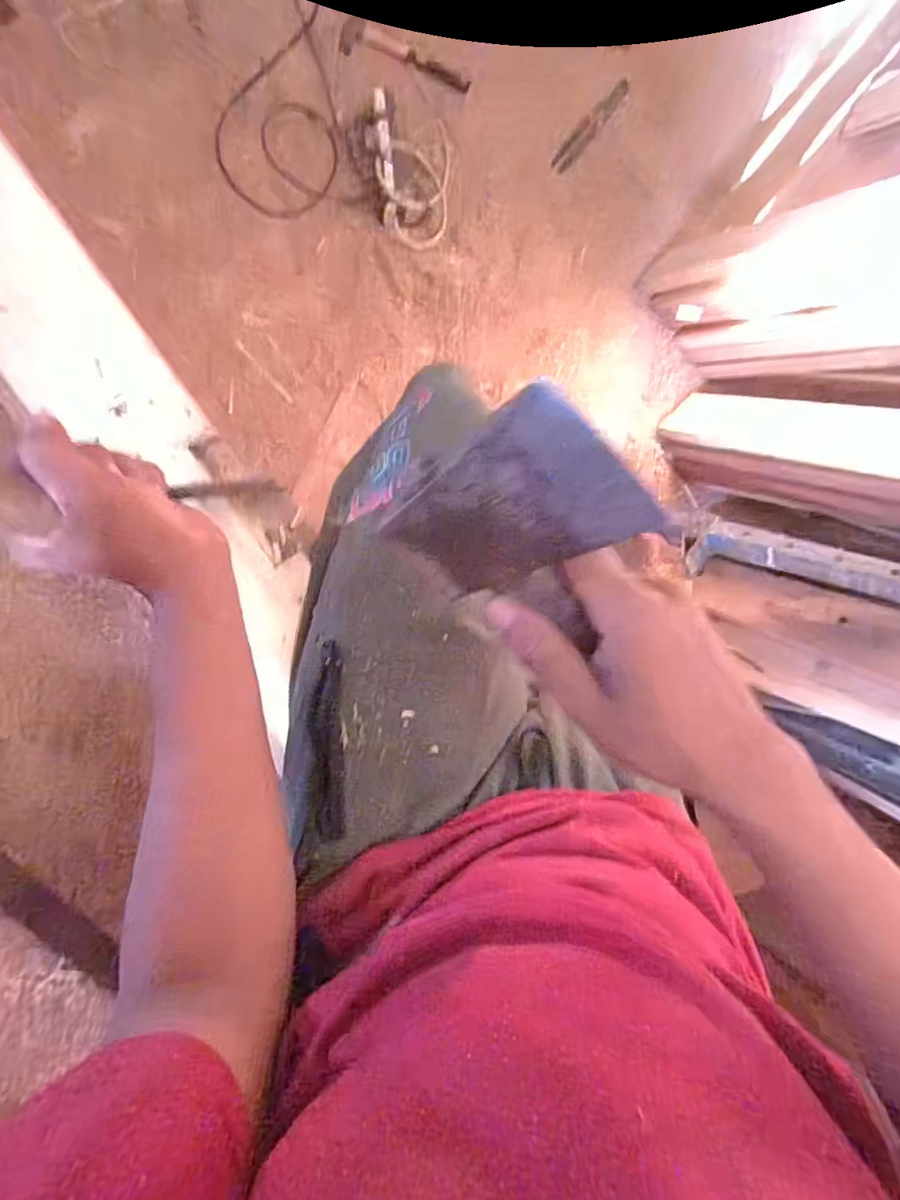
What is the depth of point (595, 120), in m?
1.24
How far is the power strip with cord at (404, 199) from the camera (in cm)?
117.3
